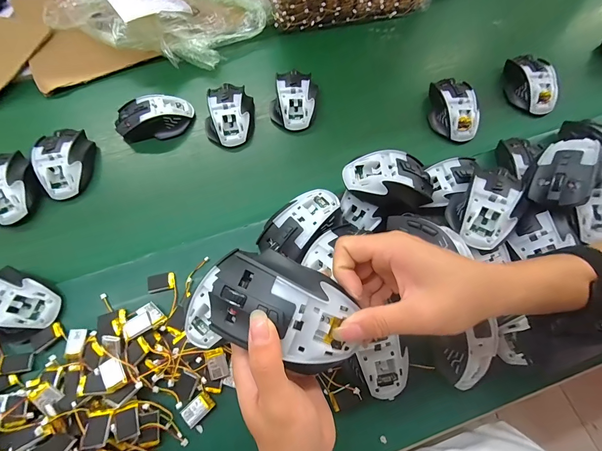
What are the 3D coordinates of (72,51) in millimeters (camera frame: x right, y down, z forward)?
(-403, -307, 551)

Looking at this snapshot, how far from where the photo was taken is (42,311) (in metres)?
0.37

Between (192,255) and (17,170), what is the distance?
282 millimetres

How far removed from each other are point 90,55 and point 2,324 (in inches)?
18.01

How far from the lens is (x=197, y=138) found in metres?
0.50

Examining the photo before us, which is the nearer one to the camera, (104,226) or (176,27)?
(104,226)

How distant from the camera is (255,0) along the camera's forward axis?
0.57m

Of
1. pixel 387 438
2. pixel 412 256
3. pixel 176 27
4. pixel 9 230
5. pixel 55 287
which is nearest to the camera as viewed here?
pixel 412 256

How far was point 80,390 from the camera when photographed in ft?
1.06

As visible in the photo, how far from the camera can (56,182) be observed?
0.45 meters

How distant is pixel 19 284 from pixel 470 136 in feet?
2.09

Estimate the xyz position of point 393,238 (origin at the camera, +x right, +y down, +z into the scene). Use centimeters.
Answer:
(6.6, 1.0, 22.4)

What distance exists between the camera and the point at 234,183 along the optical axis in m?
0.48

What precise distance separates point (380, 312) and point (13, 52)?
2.501 ft

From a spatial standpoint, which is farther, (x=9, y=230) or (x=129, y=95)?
(x=129, y=95)

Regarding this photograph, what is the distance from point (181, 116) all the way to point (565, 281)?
1.677 ft

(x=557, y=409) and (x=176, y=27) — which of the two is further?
(x=557, y=409)

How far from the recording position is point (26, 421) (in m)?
0.33

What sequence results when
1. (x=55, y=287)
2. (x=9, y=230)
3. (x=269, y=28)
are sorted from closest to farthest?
1. (x=55, y=287)
2. (x=9, y=230)
3. (x=269, y=28)

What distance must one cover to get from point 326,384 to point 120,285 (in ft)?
0.91

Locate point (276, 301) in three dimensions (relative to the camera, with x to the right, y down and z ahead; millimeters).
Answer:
(-17, 52, 216)

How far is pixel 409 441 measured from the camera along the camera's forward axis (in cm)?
32.8

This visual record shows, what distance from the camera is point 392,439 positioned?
33.0 cm
